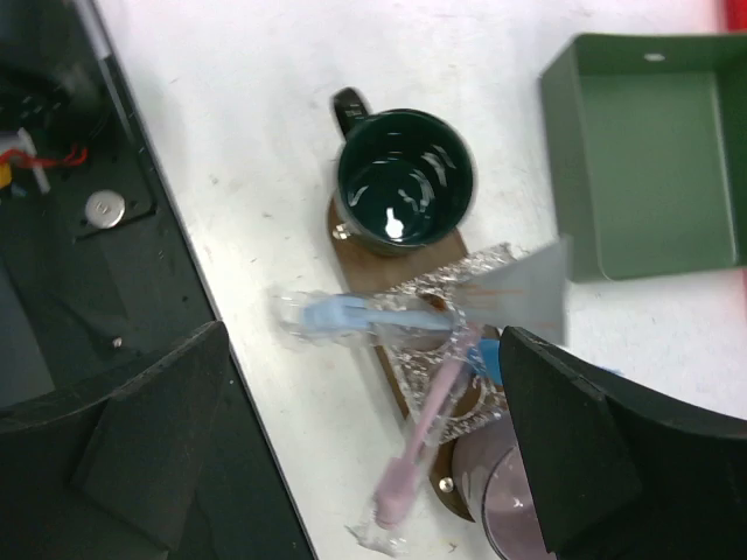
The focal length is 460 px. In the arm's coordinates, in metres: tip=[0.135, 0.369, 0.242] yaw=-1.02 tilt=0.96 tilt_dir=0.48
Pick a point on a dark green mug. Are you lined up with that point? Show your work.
Dark green mug: pixel (405, 181)
Spot straight below the gripper: (336, 326)
Offset right in the picture: about 0.052 m
Offset up in the picture: about 0.116 m
Picture right, in the arm's axes = (cos(yaw), sin(yaw)) = (cos(-1.02), sin(-1.02)) = (0.523, -0.852)
Picture up, in the arm's axes = (-sin(yaw), cos(yaw)) = (0.852, 0.523)
Move = offset right * picture right + offset up * picture up = 0.052 * (0.523, -0.852) + 0.116 * (0.852, 0.523) = (0.126, 0.016) m
Target = tip + move = (0.135, 0.369) + (0.126, 0.016) = (0.261, 0.385) m
Length of the move = sqrt(0.126^2 + 0.016^2) = 0.127 m
Lined up (within 0.02 m)? 0.127 >= 0.02, so no
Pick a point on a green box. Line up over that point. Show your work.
Green box: pixel (647, 111)
Spot straight below the gripper: (336, 326)
Offset right in the picture: about 0.292 m
Offset up in the picture: about 0.203 m
Picture right, in the arm's axes = (cos(yaw), sin(yaw)) = (cos(-1.02), sin(-1.02)) = (0.523, -0.852)
Picture up, in the arm's axes = (-sin(yaw), cos(yaw)) = (0.852, 0.523)
Move = offset right * picture right + offset up * picture up = 0.292 * (0.523, -0.852) + 0.203 * (0.852, 0.523) = (0.326, -0.143) m
Target = tip + move = (0.135, 0.369) + (0.326, -0.143) = (0.461, 0.226) m
Length of the move = sqrt(0.326^2 + (-0.143)^2) = 0.356 m
Lined up before moving (within 0.02 m)? 0.356 >= 0.02, so no
